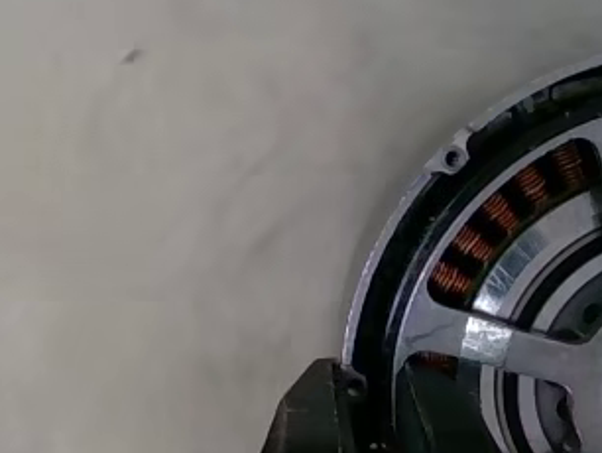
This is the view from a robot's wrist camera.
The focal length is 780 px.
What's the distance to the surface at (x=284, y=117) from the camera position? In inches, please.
Around 4.7 in.
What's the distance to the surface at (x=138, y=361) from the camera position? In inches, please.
Around 4.7 in.
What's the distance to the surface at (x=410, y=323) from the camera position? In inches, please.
Around 3.9 in.
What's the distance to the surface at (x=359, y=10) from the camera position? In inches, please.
Around 4.7 in.
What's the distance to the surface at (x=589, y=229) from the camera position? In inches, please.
Around 3.9 in.
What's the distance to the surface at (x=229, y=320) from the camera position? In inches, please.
Around 4.7 in.
